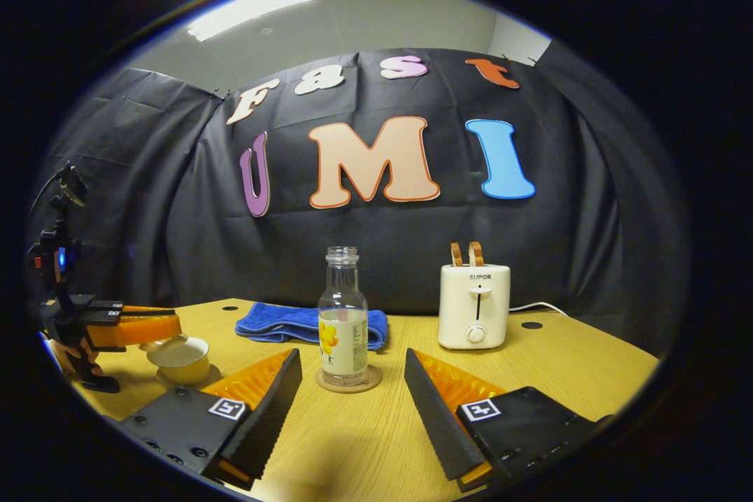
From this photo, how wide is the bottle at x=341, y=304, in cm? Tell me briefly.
The estimated width of the bottle at x=341, y=304 is 5.5 centimeters.
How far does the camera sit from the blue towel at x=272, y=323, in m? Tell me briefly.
The blue towel at x=272, y=323 has a depth from the camera of 0.398 meters.
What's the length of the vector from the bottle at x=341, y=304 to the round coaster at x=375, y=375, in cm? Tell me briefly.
The Euclidean distance from the bottle at x=341, y=304 to the round coaster at x=375, y=375 measures 14.3 centimeters.
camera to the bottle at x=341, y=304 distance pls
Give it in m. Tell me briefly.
The distance from the camera to the bottle at x=341, y=304 is 0.241 meters.
